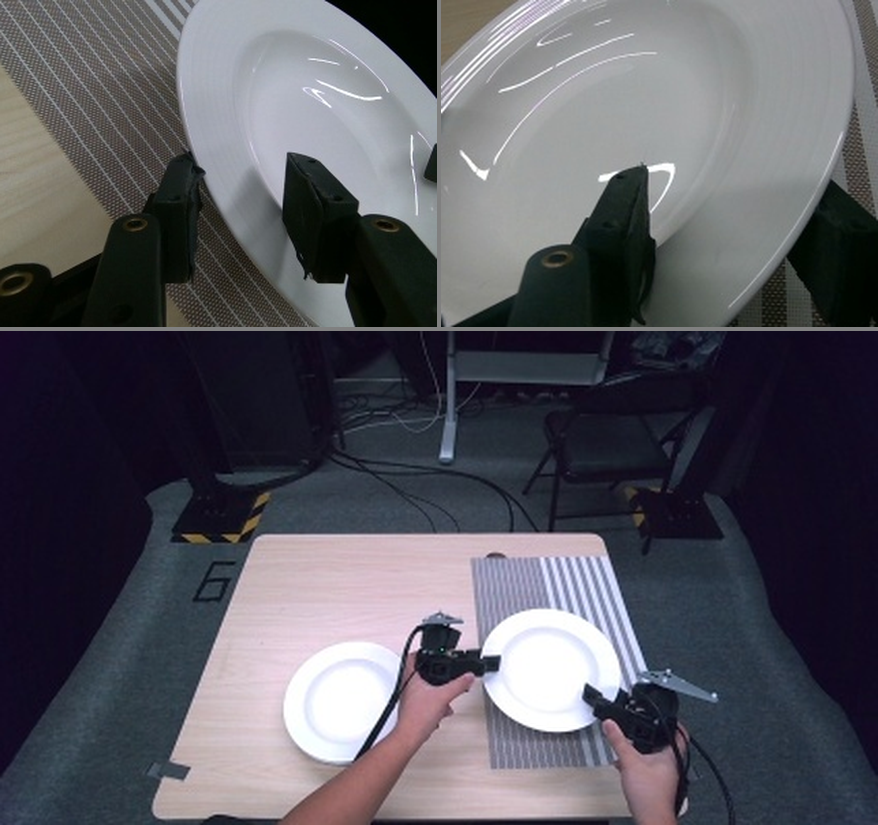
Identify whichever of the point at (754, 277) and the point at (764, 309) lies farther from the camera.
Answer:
point at (764, 309)
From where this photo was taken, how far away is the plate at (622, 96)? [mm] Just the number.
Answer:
171
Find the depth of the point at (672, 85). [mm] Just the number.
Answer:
163
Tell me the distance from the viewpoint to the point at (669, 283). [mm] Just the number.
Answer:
79
